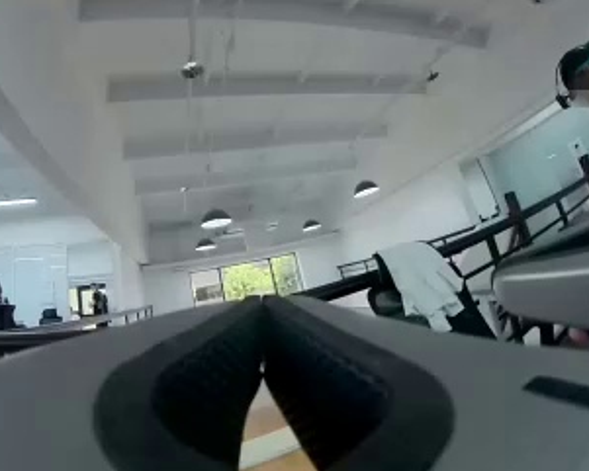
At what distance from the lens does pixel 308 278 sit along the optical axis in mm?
6424

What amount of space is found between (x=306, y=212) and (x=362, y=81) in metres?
3.163

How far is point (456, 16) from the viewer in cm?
307.1

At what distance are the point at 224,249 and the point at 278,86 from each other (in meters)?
3.598

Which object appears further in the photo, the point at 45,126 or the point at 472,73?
the point at 472,73

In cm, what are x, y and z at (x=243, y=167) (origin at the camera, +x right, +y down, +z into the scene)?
(-98.2, -130.7, 552.5)

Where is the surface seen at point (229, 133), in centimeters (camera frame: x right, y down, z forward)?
(-109.9, -171.5, 470.8)

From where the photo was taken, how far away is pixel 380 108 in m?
5.073

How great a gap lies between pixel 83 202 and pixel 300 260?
4.673 metres

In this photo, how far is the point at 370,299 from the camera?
4.115 feet

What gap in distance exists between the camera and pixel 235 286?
6083 millimetres

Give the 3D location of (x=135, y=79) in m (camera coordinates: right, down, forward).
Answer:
(-1.948, -1.843, 2.899)

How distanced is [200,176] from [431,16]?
15.589 feet

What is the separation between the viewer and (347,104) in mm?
4689

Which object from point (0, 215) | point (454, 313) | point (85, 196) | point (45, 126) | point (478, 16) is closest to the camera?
point (454, 313)

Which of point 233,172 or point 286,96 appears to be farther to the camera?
point 233,172

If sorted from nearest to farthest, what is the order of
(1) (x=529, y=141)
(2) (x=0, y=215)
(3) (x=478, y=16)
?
(3) (x=478, y=16) < (2) (x=0, y=215) < (1) (x=529, y=141)

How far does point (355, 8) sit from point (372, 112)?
104.87 inches

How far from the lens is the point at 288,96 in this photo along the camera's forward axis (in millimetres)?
3997

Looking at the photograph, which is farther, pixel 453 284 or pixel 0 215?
pixel 0 215

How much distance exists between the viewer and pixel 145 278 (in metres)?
5.702

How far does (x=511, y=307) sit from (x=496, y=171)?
21.774 ft

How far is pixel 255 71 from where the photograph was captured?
3378 millimetres
